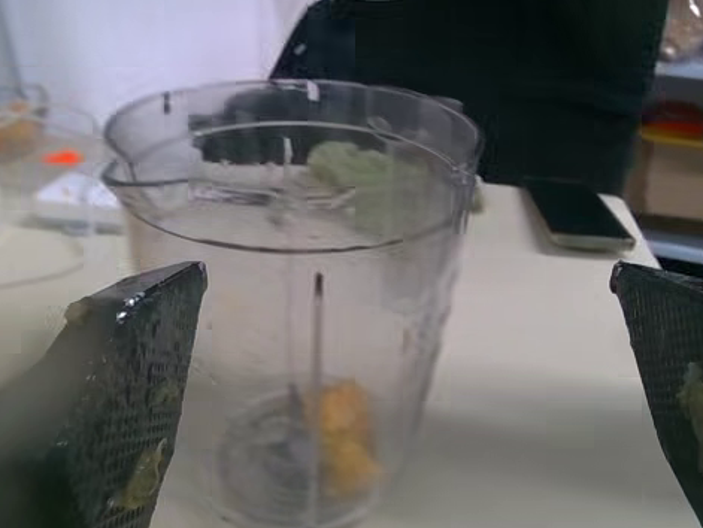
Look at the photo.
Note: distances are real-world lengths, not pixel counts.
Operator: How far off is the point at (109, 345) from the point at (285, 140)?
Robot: Around 0.213 m
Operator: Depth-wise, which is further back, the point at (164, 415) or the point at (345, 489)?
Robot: The point at (345, 489)
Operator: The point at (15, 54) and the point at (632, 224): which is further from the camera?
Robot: The point at (15, 54)
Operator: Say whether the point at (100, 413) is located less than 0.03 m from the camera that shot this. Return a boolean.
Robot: False
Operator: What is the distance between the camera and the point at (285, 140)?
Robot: Around 0.268 m
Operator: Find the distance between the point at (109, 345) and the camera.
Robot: Around 0.066 m
